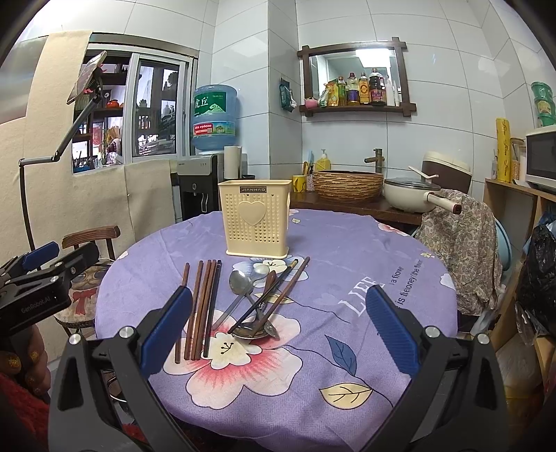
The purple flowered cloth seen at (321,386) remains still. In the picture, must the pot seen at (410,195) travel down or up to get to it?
Down
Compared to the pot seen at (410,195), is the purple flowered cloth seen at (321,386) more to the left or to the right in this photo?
Left
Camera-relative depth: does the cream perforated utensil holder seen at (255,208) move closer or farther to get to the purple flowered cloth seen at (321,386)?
Closer
